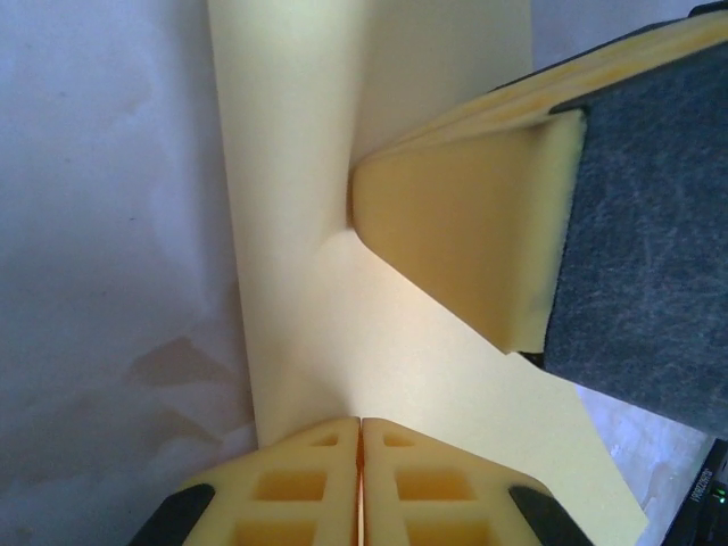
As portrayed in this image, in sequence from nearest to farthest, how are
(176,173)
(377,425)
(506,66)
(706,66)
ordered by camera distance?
1. (706,66)
2. (176,173)
3. (377,425)
4. (506,66)

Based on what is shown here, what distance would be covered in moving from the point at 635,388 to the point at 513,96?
49mm

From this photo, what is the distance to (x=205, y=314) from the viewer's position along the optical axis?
0.230 ft

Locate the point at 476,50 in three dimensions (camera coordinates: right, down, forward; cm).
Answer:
(2.8, -5.2, 10.3)

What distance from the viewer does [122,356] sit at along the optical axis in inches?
2.48

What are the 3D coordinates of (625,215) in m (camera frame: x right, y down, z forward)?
(0.031, -0.007, 0.052)

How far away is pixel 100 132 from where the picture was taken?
0.187 feet

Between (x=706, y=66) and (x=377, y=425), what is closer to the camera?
(x=706, y=66)

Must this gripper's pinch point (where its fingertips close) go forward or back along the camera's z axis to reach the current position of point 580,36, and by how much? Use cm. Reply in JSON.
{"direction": "forward", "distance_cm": 4.0}

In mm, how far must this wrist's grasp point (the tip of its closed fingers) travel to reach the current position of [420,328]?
29

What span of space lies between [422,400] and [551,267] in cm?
6.2

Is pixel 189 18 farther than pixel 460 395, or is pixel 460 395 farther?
pixel 460 395

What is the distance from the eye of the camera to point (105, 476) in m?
0.06

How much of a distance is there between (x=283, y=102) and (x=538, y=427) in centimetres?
13.9

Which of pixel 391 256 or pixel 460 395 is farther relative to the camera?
pixel 460 395

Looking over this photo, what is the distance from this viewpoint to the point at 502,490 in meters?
0.06

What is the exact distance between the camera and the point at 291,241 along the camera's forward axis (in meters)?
0.08

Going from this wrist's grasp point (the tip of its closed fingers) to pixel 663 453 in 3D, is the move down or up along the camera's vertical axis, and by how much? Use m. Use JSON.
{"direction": "down", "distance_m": 0.078}

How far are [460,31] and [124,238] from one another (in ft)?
0.27

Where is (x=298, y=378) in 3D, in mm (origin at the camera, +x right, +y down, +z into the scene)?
(-11, 19, 84)

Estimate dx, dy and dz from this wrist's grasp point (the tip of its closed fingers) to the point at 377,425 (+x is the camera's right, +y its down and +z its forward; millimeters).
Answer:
(3, -6, -9)

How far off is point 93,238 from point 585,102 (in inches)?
2.45

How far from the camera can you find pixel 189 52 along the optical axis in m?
0.06

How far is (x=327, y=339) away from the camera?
0.09 m

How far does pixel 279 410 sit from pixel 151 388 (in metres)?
0.02

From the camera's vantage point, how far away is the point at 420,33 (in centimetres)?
9.0

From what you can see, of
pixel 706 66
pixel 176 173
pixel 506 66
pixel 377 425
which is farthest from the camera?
pixel 506 66
